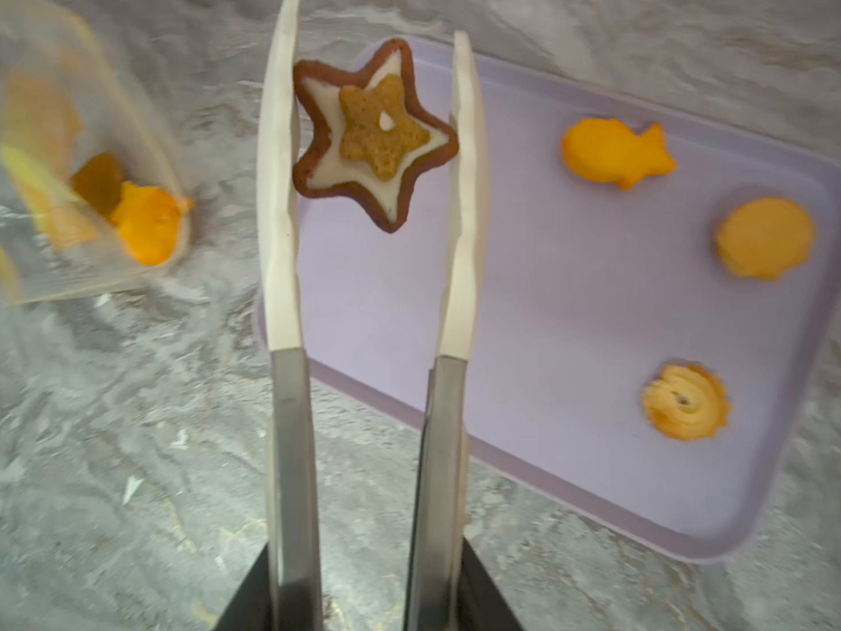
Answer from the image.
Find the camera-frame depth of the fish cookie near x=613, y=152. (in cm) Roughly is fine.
23cm or so.
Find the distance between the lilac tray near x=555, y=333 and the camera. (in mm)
I'd estimate 237mm.
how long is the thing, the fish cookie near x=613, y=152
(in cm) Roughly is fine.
around 6cm
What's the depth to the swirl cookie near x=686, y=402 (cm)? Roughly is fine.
22cm, roughly.
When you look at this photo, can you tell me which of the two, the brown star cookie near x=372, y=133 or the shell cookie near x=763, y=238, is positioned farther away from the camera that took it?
I think the shell cookie.
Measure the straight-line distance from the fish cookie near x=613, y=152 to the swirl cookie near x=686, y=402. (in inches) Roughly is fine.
Approximately 6in.
